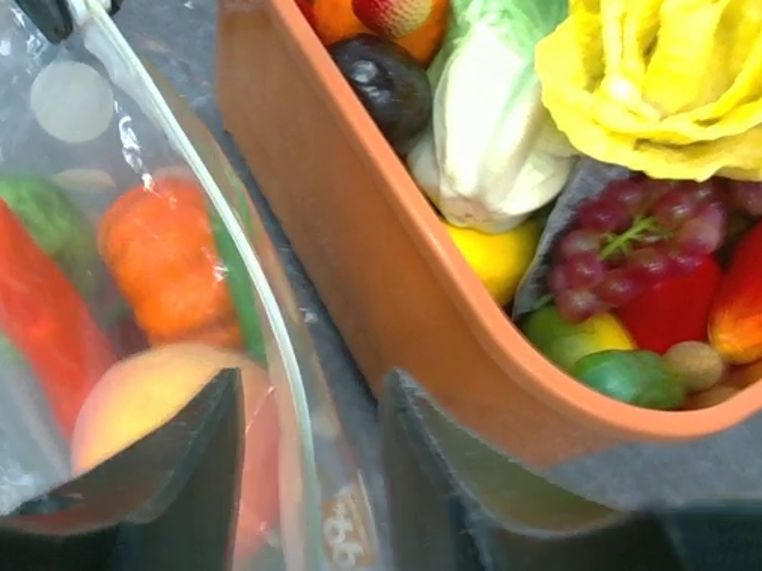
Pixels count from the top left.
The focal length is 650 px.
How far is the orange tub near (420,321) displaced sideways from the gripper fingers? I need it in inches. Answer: Right by 1.8 inches
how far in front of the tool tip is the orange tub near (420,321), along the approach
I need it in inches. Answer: 3.6 inches
